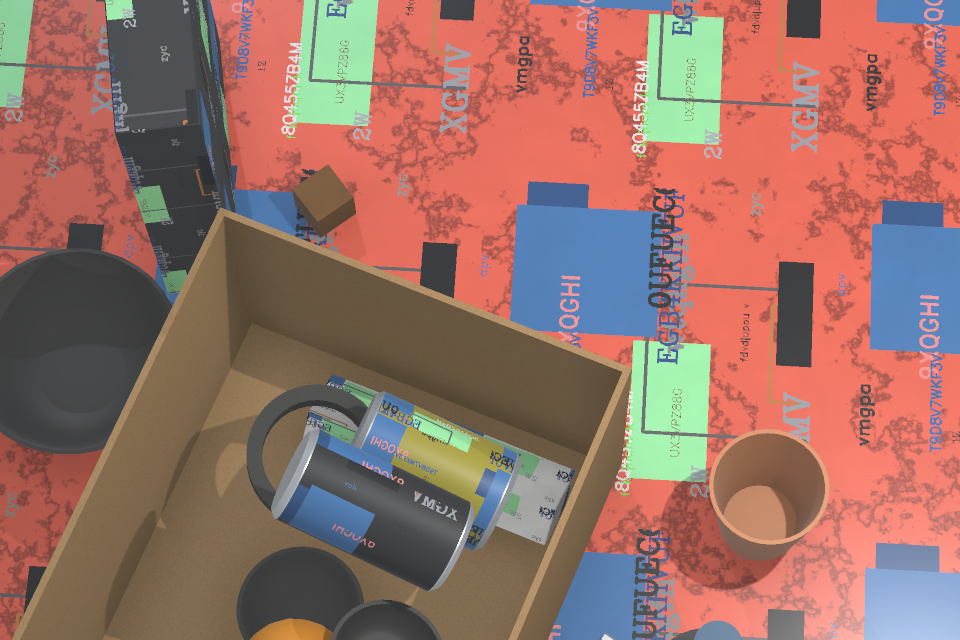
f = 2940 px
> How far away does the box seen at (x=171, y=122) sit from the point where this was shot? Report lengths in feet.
6.3
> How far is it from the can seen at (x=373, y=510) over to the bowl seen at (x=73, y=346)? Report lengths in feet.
1.2
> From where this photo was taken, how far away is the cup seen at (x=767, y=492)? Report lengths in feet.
7.0
